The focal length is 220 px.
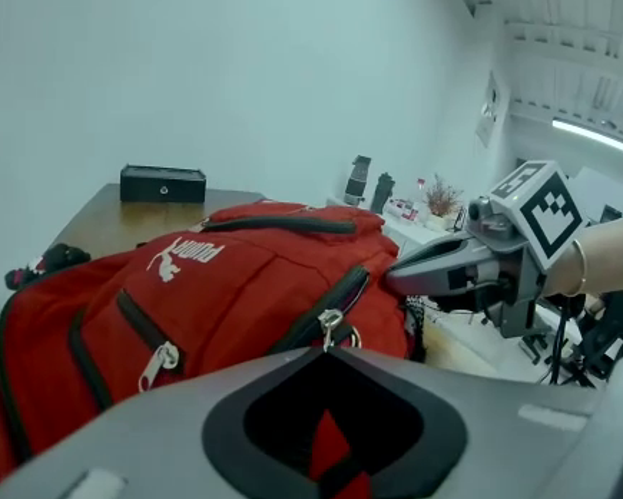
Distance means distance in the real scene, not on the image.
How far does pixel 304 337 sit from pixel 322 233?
0.336ft

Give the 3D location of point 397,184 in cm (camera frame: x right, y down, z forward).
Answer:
(60.4, -45.9, 142.4)

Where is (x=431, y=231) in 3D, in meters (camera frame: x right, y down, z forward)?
(0.607, -0.090, 1.006)

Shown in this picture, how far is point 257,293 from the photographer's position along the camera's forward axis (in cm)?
13.9

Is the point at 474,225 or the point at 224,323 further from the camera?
the point at 474,225

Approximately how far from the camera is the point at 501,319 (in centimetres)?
16.6

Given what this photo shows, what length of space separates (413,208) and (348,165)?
427 mm

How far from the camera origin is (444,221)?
1.038 m

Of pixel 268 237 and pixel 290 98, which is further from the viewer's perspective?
pixel 290 98

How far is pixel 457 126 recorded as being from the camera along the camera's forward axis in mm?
1358

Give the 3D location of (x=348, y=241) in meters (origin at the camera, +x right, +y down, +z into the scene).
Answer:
(0.038, -0.008, 0.217)

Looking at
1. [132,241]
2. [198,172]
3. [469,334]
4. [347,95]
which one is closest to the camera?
[132,241]

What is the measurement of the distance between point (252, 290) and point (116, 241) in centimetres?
36.9

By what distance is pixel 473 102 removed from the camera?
4.068 ft

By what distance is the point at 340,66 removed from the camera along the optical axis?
810 millimetres

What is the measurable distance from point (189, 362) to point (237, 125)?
2.754 feet

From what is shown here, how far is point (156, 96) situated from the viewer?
0.528m

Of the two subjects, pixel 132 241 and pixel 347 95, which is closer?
pixel 132 241

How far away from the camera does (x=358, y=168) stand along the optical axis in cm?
98.2

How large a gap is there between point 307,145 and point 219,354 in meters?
0.977

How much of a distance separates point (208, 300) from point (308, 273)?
2.84 inches

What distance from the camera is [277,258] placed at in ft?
0.539

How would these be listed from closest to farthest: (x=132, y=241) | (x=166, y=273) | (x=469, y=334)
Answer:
(x=166, y=273) < (x=132, y=241) < (x=469, y=334)
